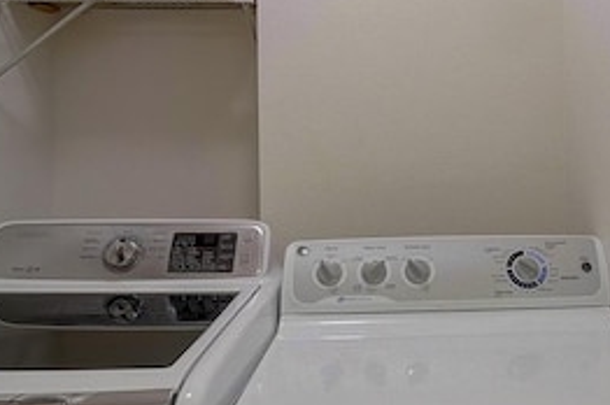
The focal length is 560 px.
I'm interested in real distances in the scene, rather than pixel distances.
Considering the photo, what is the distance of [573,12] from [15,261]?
5.28ft

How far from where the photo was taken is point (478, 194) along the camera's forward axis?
1.62 m

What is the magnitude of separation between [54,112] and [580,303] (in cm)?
177

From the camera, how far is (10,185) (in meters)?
1.96

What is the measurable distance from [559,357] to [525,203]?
2.03 ft

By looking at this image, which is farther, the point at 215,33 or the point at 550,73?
the point at 215,33

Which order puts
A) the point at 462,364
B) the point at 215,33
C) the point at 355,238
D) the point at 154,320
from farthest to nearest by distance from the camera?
the point at 215,33 → the point at 355,238 → the point at 154,320 → the point at 462,364

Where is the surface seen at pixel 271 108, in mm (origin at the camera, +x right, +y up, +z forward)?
(-71, 281, 1689)

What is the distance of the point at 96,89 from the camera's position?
2.11 metres

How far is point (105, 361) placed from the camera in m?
1.09

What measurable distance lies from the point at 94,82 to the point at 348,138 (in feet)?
3.08

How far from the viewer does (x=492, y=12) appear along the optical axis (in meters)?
1.55

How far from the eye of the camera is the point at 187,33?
2027 millimetres

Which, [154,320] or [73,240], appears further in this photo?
[73,240]

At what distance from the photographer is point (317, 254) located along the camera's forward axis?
1486mm

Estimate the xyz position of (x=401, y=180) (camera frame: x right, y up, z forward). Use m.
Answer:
(0.30, 0.07, 1.66)

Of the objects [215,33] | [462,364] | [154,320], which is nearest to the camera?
[462,364]

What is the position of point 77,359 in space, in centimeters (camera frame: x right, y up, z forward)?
(-35, -26, 113)

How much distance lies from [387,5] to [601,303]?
1.01 m

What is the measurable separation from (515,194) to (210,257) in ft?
2.83

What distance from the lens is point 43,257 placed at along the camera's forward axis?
1674 mm

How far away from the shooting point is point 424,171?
1.64m
